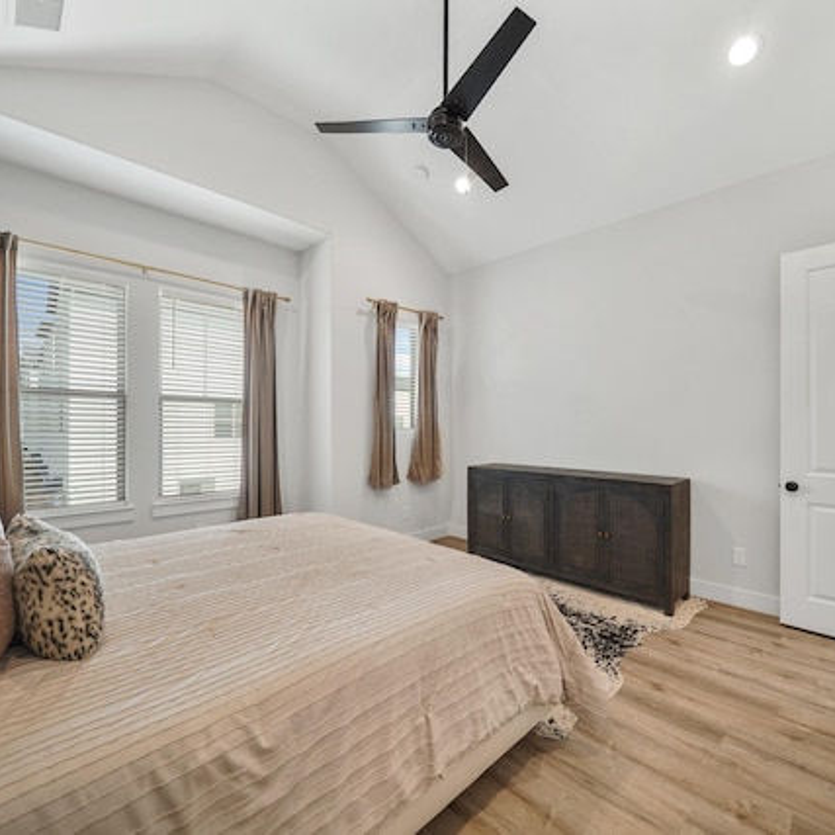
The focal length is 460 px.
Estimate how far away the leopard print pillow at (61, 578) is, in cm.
111.5
